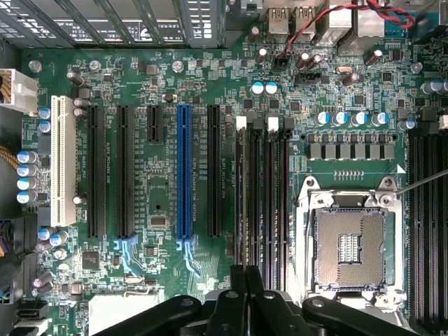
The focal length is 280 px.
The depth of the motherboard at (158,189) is 0.195 m.
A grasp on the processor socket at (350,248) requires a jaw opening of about 0.048 m.
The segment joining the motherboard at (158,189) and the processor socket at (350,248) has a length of 0.142 m.
